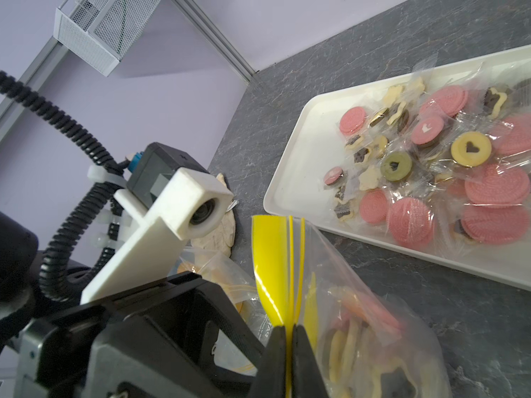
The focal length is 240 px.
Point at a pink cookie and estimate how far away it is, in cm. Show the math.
Location: (499, 190)
Endpoints: (494, 207), (499, 173)
Size in pixels = √((499 − 494)² + (207 − 173)²) = 34 px
True size ≈ 3.0 cm
Depth = focal length × true size ÷ size in pixels = 240 × 3.0 ÷ 34 = 21.2 cm
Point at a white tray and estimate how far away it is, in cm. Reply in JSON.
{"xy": [518, 264], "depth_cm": 19.1}
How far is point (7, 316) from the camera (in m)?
0.117
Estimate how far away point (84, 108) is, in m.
0.548
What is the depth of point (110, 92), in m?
0.579
